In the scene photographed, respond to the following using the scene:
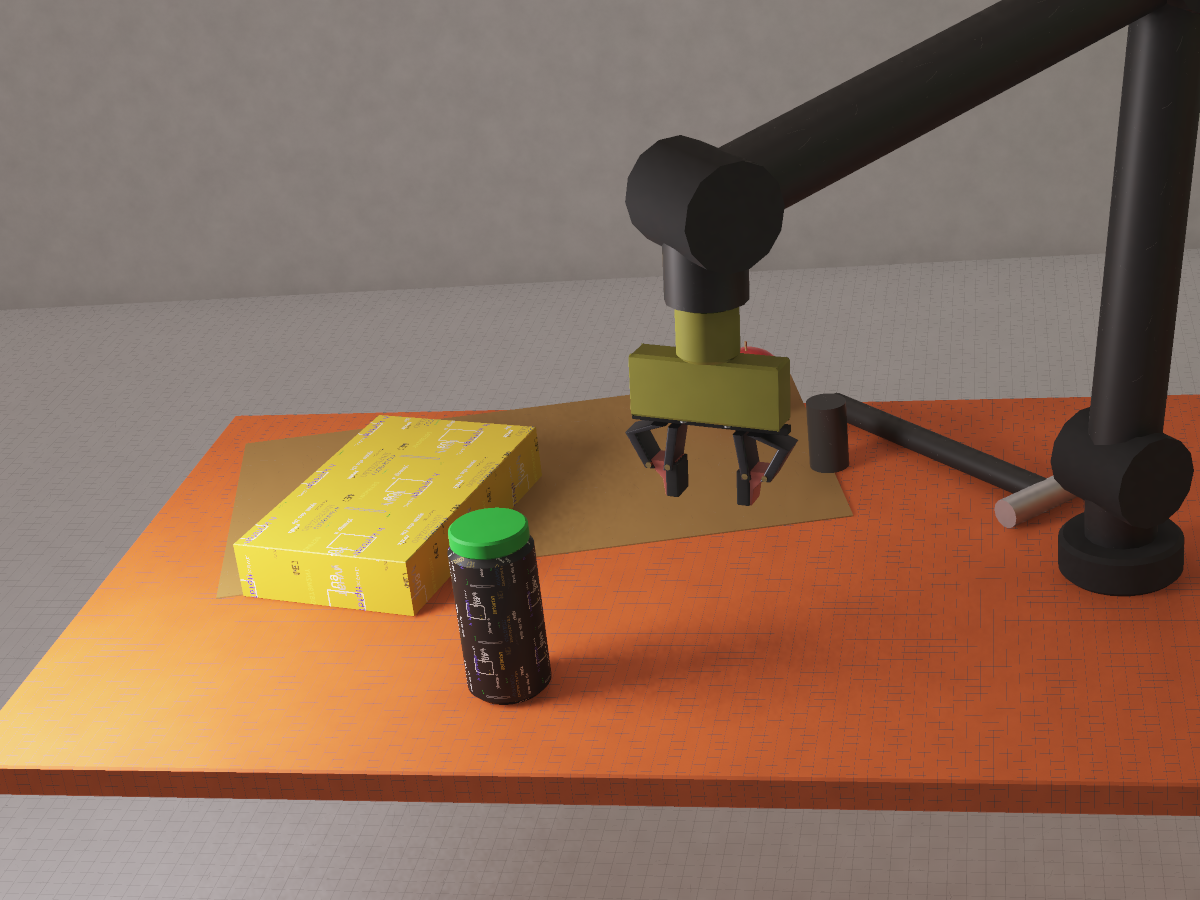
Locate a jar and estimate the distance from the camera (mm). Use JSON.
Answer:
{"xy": [499, 606], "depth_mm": 1565}

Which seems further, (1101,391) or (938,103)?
(1101,391)

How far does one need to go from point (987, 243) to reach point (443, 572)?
8.803 ft

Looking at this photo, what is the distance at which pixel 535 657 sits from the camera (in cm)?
159.8

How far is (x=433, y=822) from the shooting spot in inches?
102.47

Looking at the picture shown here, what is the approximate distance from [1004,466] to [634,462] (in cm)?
36.9

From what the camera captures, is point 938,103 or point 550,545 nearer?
point 938,103

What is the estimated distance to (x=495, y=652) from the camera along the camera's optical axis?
158.3 cm

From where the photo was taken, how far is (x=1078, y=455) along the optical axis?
1655 mm

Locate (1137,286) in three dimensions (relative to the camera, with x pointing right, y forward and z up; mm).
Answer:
(425, 1579, 129)

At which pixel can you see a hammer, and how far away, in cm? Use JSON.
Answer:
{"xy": [968, 461], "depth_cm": 187.9}

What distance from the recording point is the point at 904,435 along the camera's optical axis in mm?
1946

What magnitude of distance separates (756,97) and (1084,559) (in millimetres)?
2641

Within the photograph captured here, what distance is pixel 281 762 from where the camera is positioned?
1568 millimetres

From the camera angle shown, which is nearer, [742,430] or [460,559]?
[742,430]

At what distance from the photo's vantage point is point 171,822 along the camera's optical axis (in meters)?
2.664

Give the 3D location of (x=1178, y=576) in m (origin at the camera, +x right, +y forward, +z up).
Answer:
(0.485, 1.675, -0.106)

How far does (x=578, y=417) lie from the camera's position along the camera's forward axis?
2.108 metres

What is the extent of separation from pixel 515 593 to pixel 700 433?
0.520 metres
